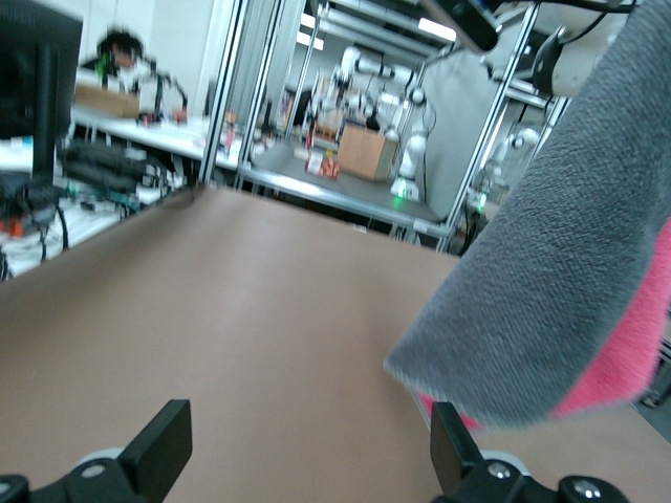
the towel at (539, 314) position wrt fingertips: Right 103 millimeters, up 33 millimeters, forward 25 millimeters
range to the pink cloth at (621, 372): 200 millimeters
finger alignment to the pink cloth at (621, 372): Right 151 millimeters, up 1 millimeter
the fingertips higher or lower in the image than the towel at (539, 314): Lower
